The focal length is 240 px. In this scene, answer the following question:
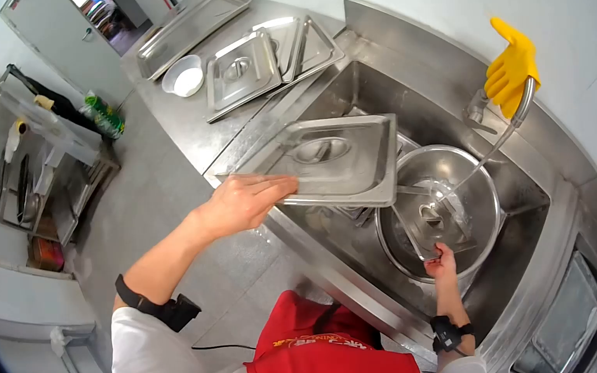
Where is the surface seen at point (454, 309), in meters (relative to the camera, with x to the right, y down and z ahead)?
(0.308, 0.259, 0.358)

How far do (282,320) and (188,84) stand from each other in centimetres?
81.7

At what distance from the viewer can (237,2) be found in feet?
3.113

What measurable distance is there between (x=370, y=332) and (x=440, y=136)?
0.645 metres

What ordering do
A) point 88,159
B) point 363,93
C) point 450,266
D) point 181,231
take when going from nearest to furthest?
point 181,231 < point 450,266 < point 363,93 < point 88,159

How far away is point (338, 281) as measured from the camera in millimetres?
515

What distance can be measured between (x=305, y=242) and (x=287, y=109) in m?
0.376

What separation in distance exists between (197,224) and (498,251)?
0.935 m

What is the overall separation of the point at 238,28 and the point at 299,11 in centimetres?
30.6

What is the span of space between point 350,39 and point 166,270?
2.734 ft

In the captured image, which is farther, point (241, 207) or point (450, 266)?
point (450, 266)

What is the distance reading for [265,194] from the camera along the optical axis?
0.279 m

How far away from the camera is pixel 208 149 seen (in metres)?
0.663

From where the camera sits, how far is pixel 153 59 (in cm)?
97.2

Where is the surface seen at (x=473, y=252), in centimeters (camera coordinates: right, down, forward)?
(58.4, 24.1, 63.0)

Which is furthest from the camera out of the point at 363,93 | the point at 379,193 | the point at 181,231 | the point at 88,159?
the point at 88,159

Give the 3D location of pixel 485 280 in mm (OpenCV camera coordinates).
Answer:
(648, 357, 599)

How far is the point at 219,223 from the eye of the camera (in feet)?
0.915

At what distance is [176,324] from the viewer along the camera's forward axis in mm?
270

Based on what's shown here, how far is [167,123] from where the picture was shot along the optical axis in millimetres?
750

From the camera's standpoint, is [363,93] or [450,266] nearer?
[450,266]

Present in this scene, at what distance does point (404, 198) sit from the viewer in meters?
0.763
